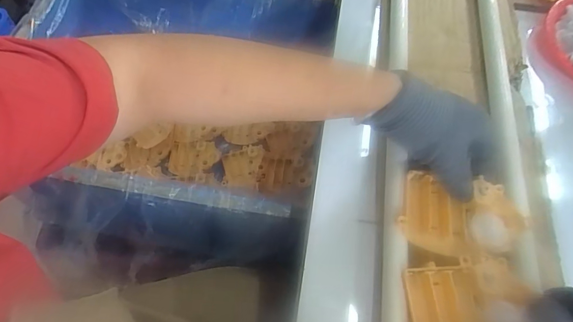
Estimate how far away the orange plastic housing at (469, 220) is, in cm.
31.7
